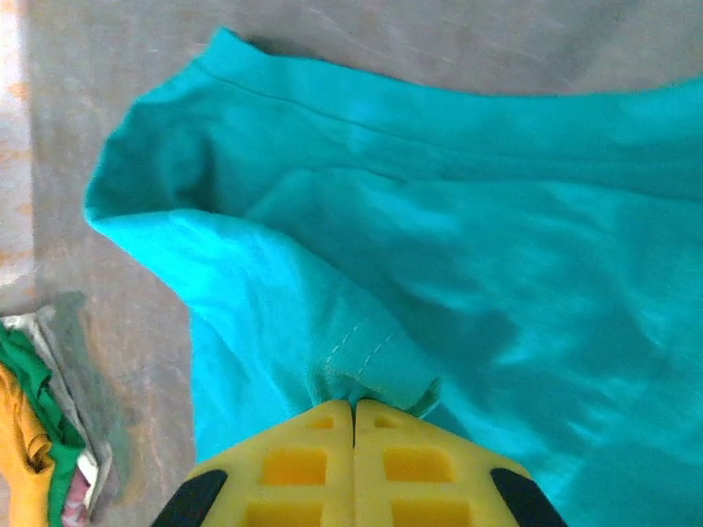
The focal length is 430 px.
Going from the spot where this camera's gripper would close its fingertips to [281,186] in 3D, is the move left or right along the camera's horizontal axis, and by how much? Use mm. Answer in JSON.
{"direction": "left", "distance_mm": 29}

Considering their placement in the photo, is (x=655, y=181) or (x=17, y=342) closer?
(x=655, y=181)

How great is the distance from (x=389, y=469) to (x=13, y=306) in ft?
2.162

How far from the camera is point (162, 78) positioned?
0.697 feet

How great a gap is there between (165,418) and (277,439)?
293 millimetres

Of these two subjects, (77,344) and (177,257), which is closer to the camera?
(177,257)

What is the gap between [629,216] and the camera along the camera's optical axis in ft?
0.312

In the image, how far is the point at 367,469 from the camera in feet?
0.207

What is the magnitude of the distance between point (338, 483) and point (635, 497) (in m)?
0.089

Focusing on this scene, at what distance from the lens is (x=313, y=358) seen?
0.350 ft

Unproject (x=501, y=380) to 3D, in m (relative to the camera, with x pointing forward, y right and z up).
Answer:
(0.123, 0.042, -0.035)

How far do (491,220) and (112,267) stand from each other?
29.8 cm

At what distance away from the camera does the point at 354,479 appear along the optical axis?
6.1 cm

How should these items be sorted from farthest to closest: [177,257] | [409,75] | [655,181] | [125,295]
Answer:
[125,295] → [177,257] → [409,75] → [655,181]

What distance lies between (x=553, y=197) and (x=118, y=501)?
570 millimetres

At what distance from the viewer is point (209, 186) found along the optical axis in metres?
0.198

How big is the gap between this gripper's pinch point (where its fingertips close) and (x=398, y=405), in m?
0.009

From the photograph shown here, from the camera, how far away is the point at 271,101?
0.159 m

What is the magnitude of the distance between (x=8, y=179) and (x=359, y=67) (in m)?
0.464

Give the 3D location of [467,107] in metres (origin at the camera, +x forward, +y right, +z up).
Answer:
(0.114, 0.030, 0.041)

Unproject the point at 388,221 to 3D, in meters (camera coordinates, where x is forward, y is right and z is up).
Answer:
(0.138, 0.010, 0.012)

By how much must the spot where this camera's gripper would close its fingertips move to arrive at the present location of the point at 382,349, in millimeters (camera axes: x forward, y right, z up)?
(12, 6, 13)

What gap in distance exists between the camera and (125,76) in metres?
0.237

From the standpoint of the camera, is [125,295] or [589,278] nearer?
[589,278]

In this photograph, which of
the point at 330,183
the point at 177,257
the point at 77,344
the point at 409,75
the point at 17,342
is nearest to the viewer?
the point at 409,75

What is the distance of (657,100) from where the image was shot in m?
0.088

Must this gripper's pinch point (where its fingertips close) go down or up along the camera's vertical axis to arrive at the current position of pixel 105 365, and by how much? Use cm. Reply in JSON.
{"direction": "down", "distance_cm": 6.0}
